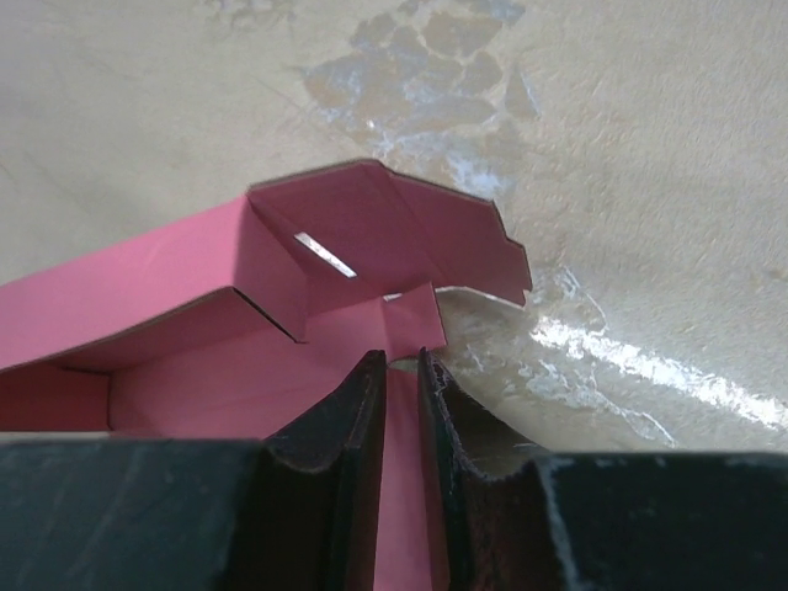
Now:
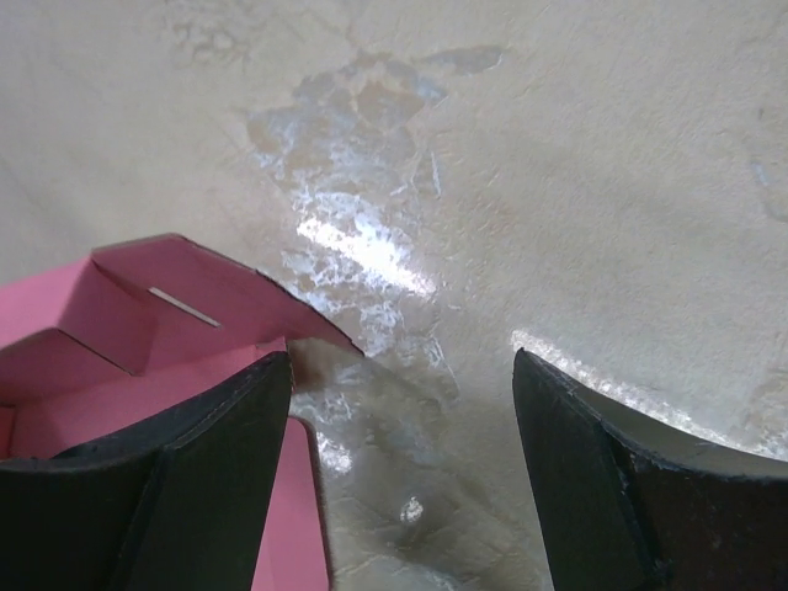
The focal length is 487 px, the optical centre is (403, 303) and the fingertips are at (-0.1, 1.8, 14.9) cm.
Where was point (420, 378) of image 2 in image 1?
[556, 313]
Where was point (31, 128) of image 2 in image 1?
[66, 130]
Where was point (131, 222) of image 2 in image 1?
[190, 203]
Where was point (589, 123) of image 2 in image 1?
[696, 10]
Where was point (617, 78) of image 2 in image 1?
out of view
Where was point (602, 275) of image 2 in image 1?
[748, 166]
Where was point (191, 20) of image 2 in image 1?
out of view
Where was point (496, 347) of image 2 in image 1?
[639, 264]
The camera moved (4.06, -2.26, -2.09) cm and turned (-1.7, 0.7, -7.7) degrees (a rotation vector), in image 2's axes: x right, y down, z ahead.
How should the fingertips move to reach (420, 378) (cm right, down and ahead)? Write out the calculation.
In image 1: (556, 313)
Lens distortion: small
With the camera's turn undone = (556, 313) rotated by (1.7, -0.7, 7.7) degrees = (548, 319)
Shift in x = 548 - 420 = 128 px
Pixels from centre = 548 - 403 = 145 px
Depth = (focal length * move right - pixels from centre * move ahead) / shift = (487 * 4.06 - 145 * (-2.09)) / 128 = (1977.22 - (-303.05)) / 128 = 2280.27 / 128 = 17.8 cm
Right of the camera = (x - centre x) * depth / focal length = (420 - 403) * 17.8 / 487 = 0.6 cm
Down from the camera = (y - centre y) * depth / focal length = (378 - 303) * 17.8 / 487 = 2.7 cm
From the fingertips = (right, down, depth) - fingertips = (0.6, 2.7, 17.8) - (-0.1, 1.8, 14.9) = (0.7, 0.9, 2.9) cm
If I closed now, would that point be between the fingertips? no
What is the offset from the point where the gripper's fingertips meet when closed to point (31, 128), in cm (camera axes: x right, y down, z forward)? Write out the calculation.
In image 1: (66, 130)
Lens distortion: small
With the camera's turn undone = (66, 130) rotated by (1.7, -0.7, 7.7) degrees = (81, 67)
Shift in y = 67 - 128 = -61 px
Pixels from centre = 67 - 303 = -236 px
Depth = (focal length * move down - pixels from centre * move ahead) / shift = (487 * (-2.26) - (-236) * (-2.09)) / (-61) = (-1100.62 - 493.24) / (-61) = -1593.86 / (-61) = 26.1 cm
Right of the camera ~ -20.3 cm
Down from the camera ~ -9.5 cm
From the fingertips = (right, down, depth) - fingertips = (-20.3, -9.5, 26.1) - (-0.1, 1.8, 14.9) = (-20.2, -11.3, 11.2) cm
If I closed now, would that point be between the fingertips? no
